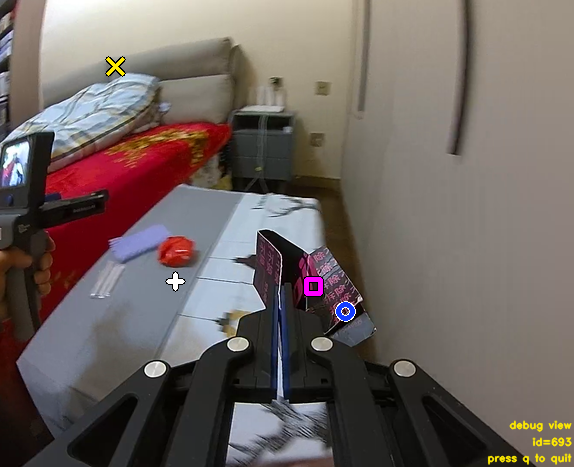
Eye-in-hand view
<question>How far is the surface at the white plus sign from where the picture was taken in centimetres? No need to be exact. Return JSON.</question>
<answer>{"value_cm": 45}</answer>
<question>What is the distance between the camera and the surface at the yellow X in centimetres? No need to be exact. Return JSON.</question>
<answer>{"value_cm": 121}</answer>
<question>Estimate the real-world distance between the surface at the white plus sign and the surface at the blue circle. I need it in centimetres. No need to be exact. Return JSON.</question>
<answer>{"value_cm": 40}</answer>
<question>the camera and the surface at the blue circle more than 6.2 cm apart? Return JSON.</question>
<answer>{"value": true}</answer>
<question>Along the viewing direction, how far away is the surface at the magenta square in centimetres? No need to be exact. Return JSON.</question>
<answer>{"value_cm": 14}</answer>
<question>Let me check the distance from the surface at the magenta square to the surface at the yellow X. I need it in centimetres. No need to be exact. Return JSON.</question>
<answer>{"value_cm": 192}</answer>
